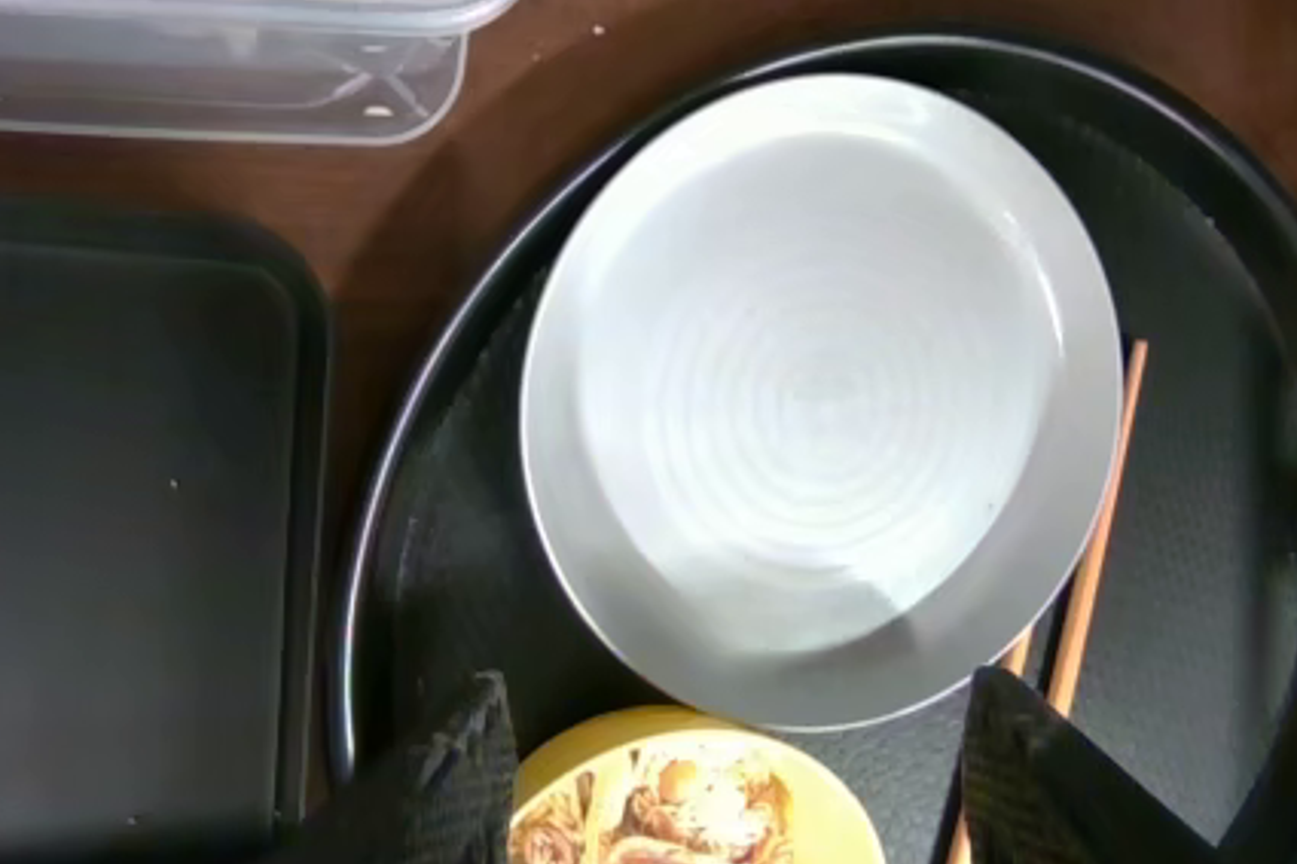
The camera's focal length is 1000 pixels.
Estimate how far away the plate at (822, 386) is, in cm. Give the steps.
True size: about 19.0 cm
Edges: (819, 77), (819, 728)
Size in pixels = 728 - 77 = 651 px
Distance from the camera = focal length * true size / size in pixels = 1000 * 19.0 / 651 = 29.2 cm
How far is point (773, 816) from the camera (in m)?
0.286
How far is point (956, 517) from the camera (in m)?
0.320
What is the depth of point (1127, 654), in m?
0.349
